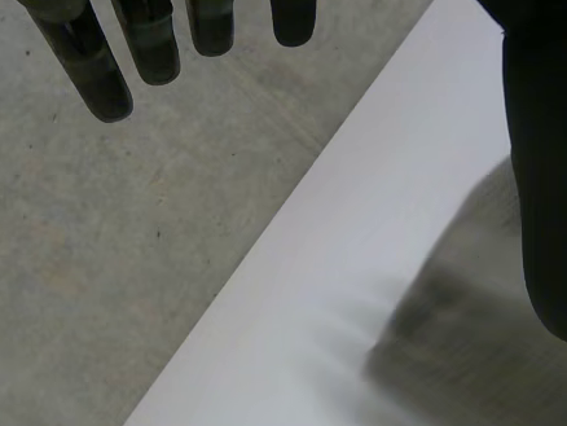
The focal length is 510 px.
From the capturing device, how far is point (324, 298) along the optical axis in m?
0.407

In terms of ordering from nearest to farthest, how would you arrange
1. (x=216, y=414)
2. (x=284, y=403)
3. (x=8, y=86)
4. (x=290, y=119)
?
(x=284, y=403) → (x=216, y=414) → (x=8, y=86) → (x=290, y=119)

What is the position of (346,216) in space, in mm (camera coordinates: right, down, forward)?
(59, 4, 474)

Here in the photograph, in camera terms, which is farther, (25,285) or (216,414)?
(25,285)

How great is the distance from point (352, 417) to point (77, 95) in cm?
45.0

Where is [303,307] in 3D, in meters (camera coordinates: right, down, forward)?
(0.017, 0.080, 0.426)

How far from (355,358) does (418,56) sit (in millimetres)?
416

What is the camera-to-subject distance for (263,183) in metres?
0.638

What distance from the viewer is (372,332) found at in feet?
1.077

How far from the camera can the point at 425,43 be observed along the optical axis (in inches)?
24.20

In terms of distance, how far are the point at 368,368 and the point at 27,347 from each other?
412 millimetres

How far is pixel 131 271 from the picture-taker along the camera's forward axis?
588mm

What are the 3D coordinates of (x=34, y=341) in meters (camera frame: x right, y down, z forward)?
(-0.268, 0.139, 0.556)

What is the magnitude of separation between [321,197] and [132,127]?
225 mm

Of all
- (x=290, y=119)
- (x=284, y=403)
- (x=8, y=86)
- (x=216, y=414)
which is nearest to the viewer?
(x=284, y=403)

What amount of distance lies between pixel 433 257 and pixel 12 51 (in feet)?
1.541

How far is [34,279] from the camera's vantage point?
1.816ft

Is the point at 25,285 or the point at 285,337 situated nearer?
the point at 285,337

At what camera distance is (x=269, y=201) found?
642 mm

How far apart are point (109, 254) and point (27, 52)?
224 mm

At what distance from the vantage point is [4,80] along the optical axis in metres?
0.537

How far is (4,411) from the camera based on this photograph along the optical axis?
1.798 feet
